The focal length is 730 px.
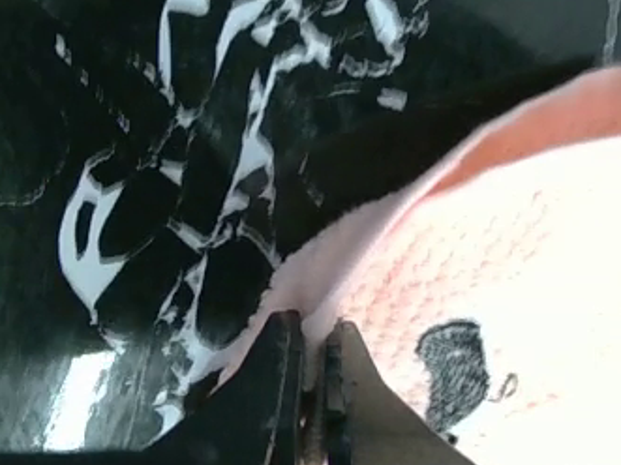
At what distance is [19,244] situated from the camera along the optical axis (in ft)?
0.430

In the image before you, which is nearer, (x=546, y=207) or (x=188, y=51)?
(x=188, y=51)

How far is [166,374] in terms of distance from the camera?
152 mm

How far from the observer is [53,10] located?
0.118 metres

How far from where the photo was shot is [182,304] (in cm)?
14.7

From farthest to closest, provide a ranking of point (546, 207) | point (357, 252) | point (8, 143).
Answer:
point (546, 207)
point (357, 252)
point (8, 143)

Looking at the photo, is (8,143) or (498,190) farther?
(498,190)

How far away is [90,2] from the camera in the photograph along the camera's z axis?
12.0 cm

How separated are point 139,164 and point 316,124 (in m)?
0.034

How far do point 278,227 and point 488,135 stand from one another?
4.8 cm

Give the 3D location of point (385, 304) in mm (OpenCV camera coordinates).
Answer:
(16, 16, 160)

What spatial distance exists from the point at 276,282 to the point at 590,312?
0.091 metres

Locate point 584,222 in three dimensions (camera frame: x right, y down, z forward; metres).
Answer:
(0.067, -0.003, 0.177)

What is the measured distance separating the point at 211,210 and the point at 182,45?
0.032 metres

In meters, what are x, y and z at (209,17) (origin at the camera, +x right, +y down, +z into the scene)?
(-0.018, -0.037, 0.127)

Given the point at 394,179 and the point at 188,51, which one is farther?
the point at 394,179

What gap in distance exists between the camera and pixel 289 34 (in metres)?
0.134

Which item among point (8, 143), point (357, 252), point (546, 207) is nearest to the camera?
point (8, 143)

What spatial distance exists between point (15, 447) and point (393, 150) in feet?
0.317

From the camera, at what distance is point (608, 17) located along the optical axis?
0.157 metres

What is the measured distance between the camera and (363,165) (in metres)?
0.149

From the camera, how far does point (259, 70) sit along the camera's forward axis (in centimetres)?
13.4
